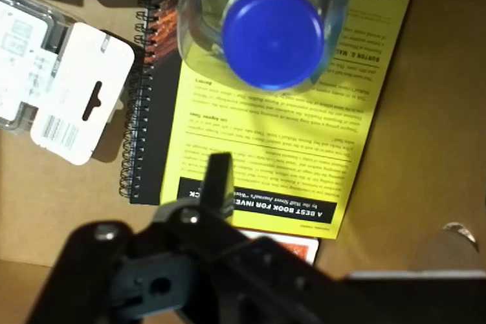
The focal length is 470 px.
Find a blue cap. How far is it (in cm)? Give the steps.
Location: (274, 30)
Opposite edges: (222, 37), (323, 37)
Size in pixels = 323 - 222 = 101 px
Actual size ≈ 2.9 cm
Distance from the camera = focal length · actual size / size in pixels = 470 · 2.9 / 101 = 13.5 cm
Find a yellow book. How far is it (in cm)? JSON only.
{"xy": [294, 135], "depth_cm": 34.2}
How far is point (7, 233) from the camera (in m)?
0.401
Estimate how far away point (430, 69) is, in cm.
27.0
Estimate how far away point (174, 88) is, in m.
0.353
